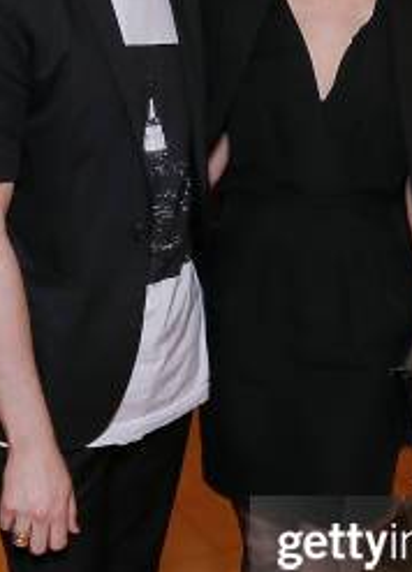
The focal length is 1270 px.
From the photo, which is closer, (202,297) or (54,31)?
(54,31)

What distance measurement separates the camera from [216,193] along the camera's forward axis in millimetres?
1793

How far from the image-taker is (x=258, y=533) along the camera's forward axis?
1.89m

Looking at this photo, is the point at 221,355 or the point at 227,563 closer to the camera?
the point at 221,355

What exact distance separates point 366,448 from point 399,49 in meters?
0.55

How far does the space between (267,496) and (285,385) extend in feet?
0.62

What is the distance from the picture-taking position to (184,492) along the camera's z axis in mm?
3436

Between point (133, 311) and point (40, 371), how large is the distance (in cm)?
13

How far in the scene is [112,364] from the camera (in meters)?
1.60

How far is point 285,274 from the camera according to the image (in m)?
1.72

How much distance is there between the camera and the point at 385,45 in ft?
5.59

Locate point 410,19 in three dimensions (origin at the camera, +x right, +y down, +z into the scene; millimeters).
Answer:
(276, -359, 1709)

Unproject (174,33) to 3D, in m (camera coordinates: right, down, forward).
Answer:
(-0.04, -0.32, 1.66)

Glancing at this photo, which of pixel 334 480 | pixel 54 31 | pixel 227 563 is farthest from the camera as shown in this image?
pixel 227 563

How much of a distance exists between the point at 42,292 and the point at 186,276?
226 mm

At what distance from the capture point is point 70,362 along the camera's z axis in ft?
5.19

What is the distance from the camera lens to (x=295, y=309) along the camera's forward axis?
1724mm

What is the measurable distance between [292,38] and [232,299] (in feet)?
1.19

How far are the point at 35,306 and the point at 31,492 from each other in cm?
22

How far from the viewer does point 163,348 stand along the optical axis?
1672 millimetres

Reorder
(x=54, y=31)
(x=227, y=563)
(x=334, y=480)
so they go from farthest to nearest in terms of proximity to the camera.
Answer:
1. (x=227, y=563)
2. (x=334, y=480)
3. (x=54, y=31)

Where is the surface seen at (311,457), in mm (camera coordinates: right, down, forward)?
(148, 241, 1774)
